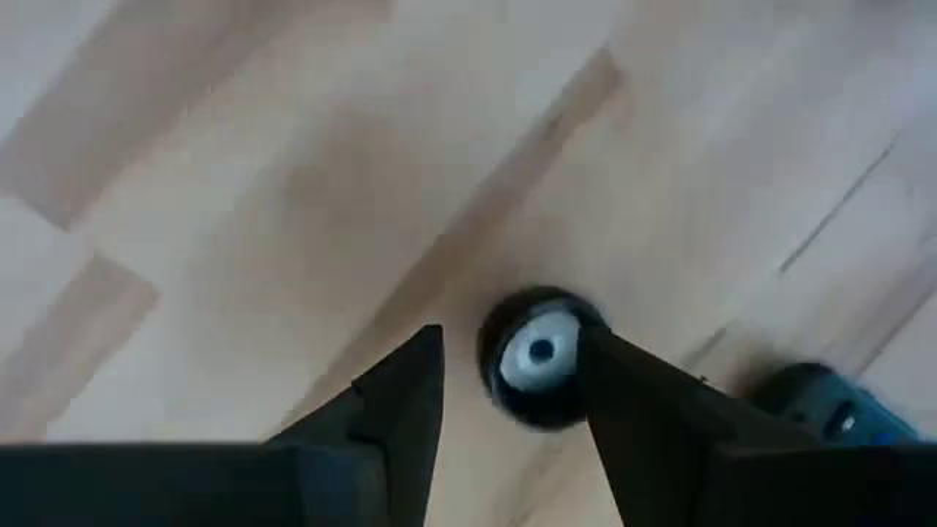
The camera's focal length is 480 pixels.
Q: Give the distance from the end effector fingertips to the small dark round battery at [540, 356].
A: 18 millimetres
